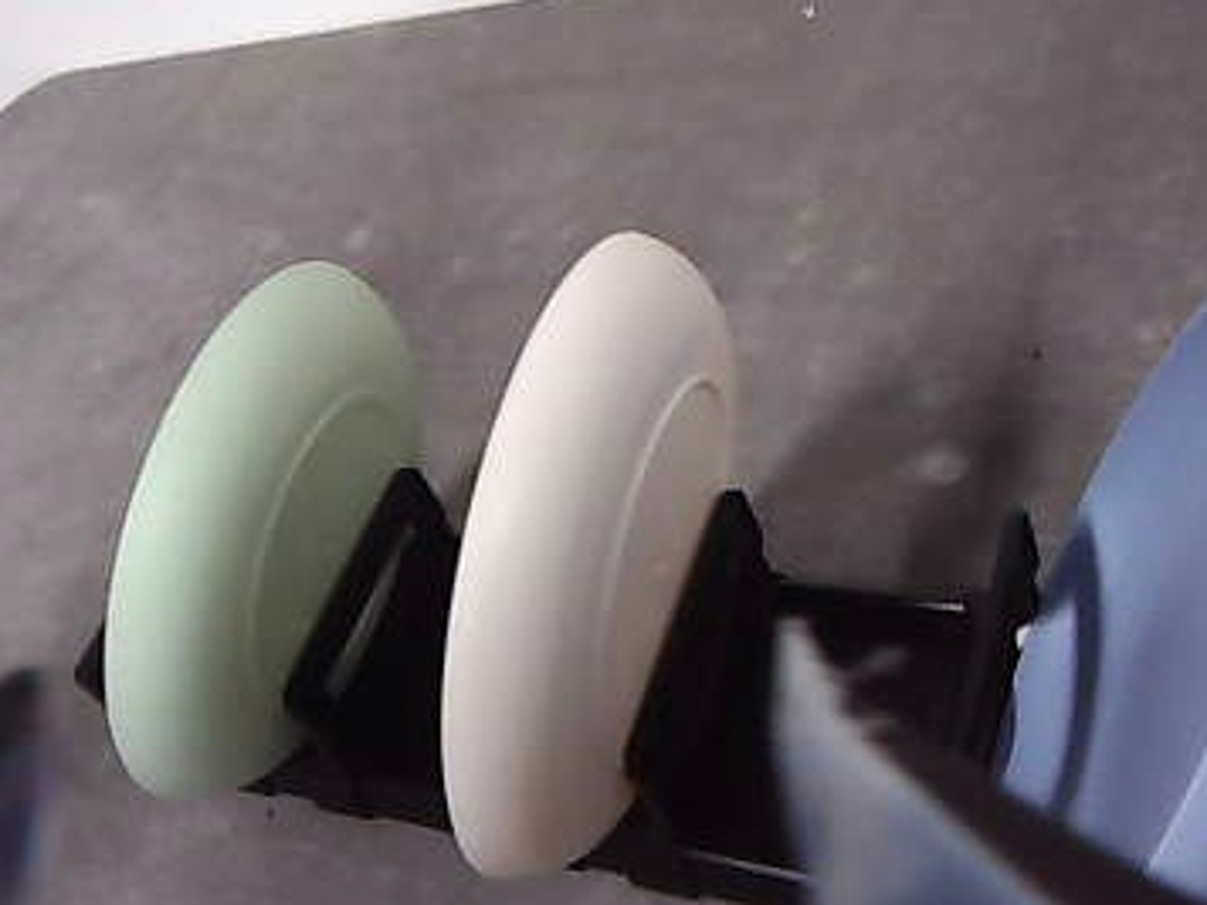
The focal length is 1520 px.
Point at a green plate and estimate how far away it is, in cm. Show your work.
Position in the image: (289, 421)
Endpoints: (145, 784), (355, 280)
Apparent size = sqrt((355 - 145)**2 + (784 - 280)**2) = 546 px
Physical size ~ 18.0 cm
Depth = focal length * physical size / apparent size = 1520 * 18.0 / 546 = 50.1 cm
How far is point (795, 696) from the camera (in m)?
0.141
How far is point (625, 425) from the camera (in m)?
0.402
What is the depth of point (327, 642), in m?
0.545
